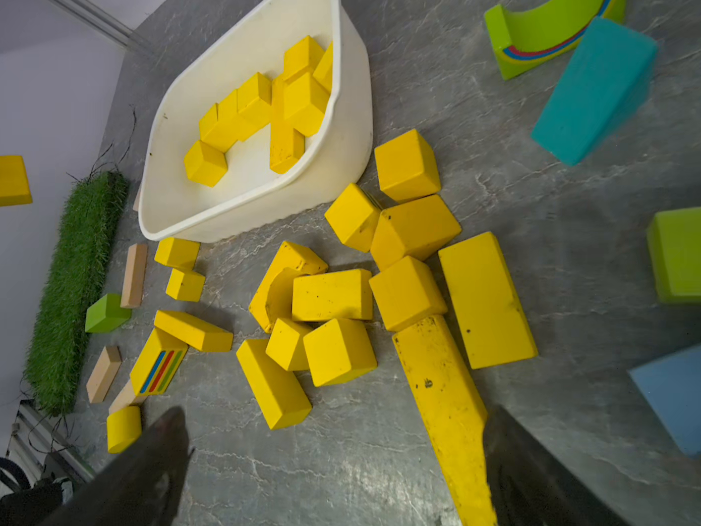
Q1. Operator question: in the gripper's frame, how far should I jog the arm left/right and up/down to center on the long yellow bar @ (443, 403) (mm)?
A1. Move the gripper 56 millimeters right and 62 millimeters down.

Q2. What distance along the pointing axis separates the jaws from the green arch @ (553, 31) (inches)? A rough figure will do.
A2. About 6 inches, forward only.

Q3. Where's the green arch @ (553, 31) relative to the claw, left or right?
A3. Right, that's it.

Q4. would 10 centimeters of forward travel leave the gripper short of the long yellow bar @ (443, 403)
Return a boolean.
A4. false

